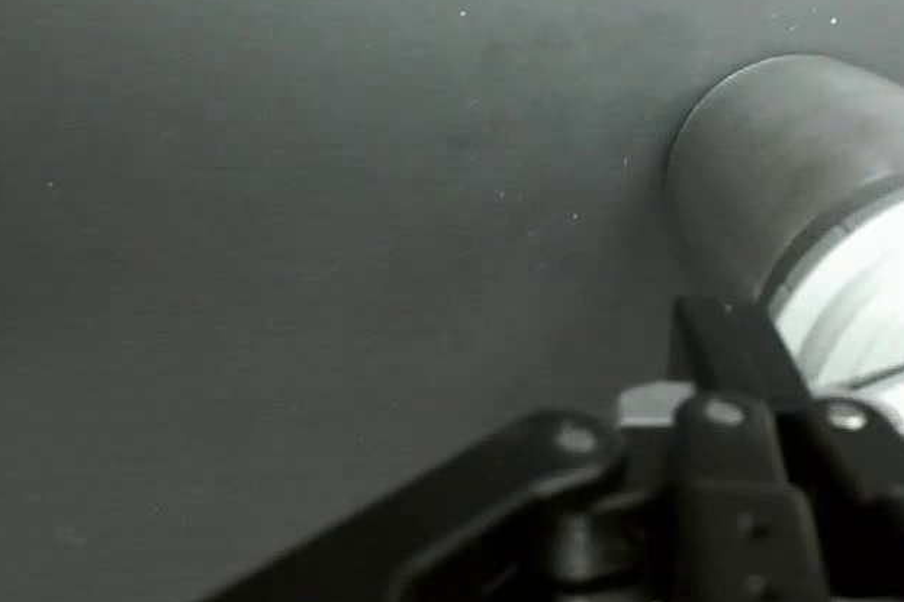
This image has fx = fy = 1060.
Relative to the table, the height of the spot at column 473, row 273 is 0 centimetres.
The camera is 41 centimetres above the table.
